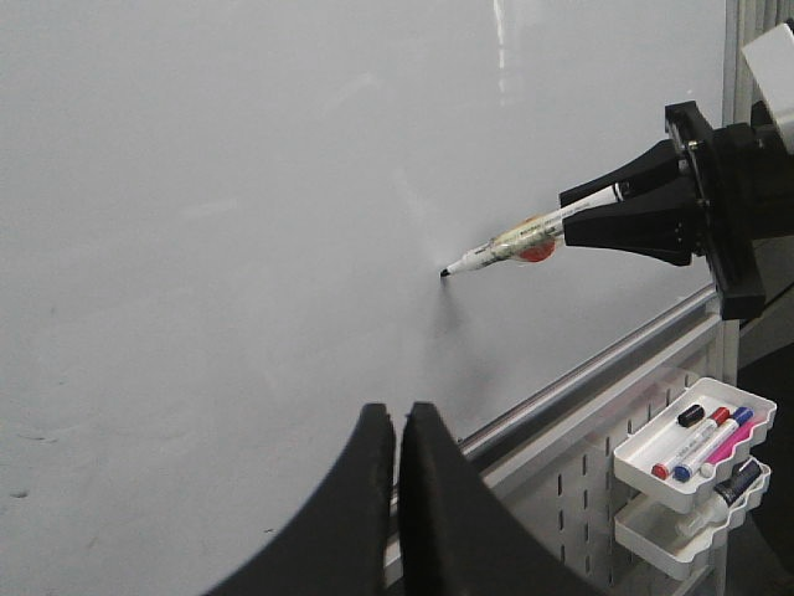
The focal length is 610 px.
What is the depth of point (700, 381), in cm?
74.0
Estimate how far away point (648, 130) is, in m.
0.560
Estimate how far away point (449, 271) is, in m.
0.430
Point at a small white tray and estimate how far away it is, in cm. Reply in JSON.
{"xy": [663, 435], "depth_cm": 67.5}
